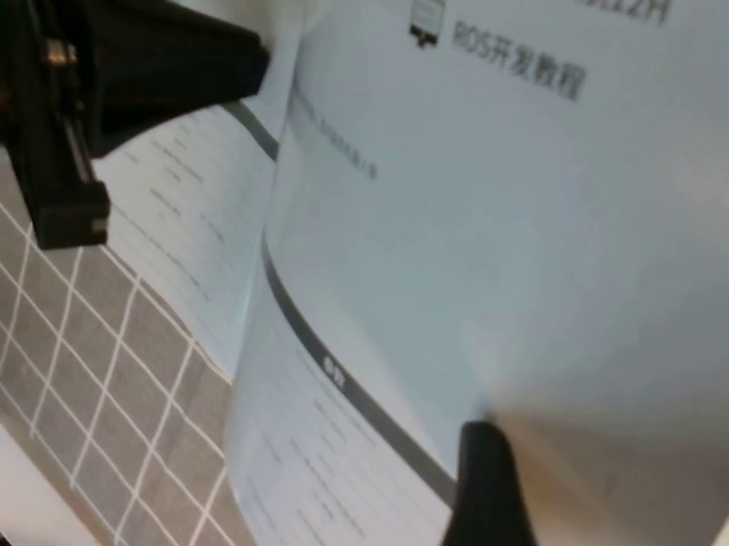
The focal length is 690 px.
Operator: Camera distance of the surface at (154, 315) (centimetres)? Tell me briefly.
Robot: 35.5 centimetres.
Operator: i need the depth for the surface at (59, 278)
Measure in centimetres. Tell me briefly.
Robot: Looks like 40.3 centimetres.
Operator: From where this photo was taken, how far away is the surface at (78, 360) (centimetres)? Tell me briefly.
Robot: 40.9 centimetres, roughly.
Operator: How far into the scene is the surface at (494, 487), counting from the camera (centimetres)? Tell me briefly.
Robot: 9.4 centimetres, roughly.
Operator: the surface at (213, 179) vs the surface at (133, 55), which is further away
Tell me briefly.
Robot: My answer is the surface at (213, 179).
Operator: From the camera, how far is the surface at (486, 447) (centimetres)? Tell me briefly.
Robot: It's about 10.5 centimetres away.
